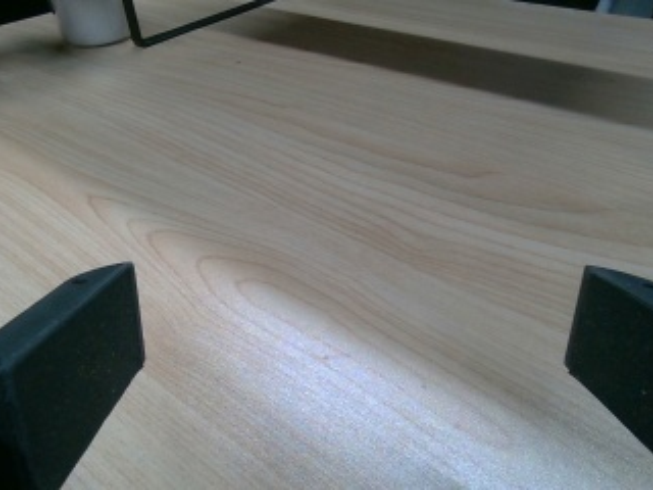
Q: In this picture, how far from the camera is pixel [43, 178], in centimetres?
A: 30.9 cm
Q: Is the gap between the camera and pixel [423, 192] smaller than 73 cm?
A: yes
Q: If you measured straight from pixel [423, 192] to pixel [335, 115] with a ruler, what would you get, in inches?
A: 5.0 in
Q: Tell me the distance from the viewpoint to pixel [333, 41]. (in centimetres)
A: 52.3 cm
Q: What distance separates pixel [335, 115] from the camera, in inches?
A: 14.9 in
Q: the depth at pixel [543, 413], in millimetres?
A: 181 mm
